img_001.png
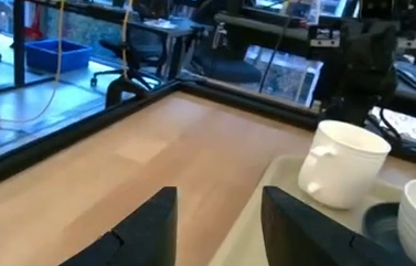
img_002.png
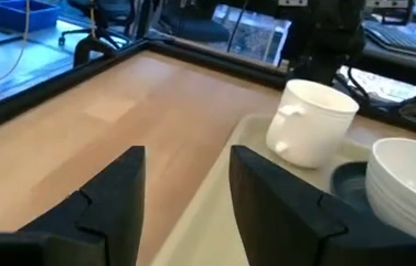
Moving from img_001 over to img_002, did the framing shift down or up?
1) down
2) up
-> 1
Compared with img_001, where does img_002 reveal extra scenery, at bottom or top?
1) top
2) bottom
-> 2
